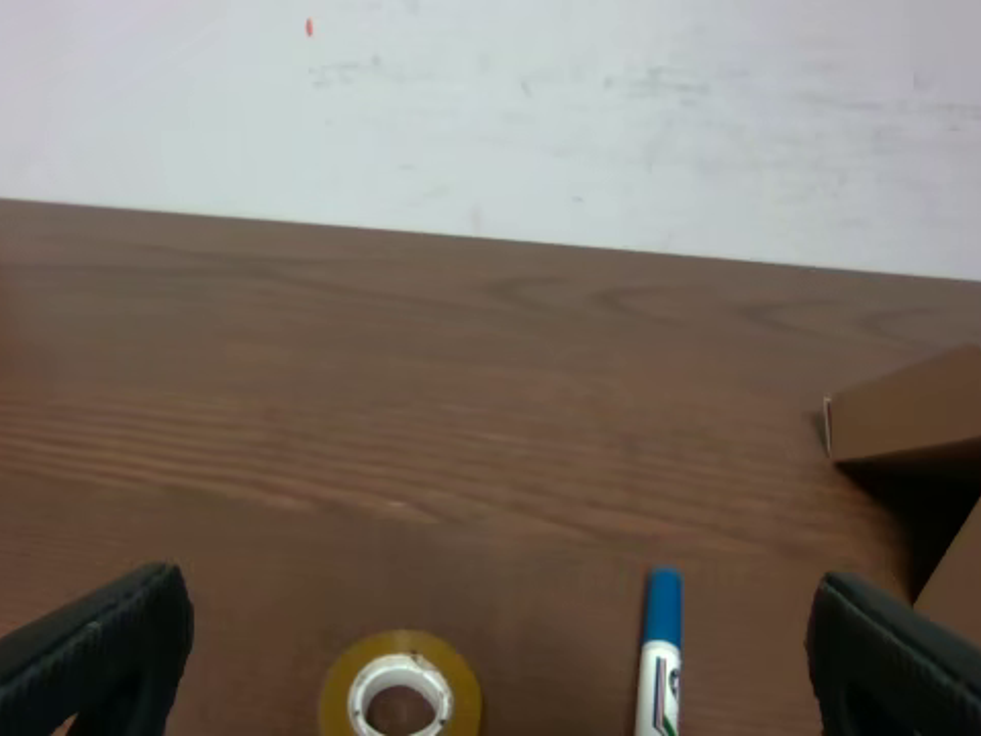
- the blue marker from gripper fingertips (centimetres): 19.6
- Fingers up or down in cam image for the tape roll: down
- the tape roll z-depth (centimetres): 23.9
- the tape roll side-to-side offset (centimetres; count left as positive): 2.8
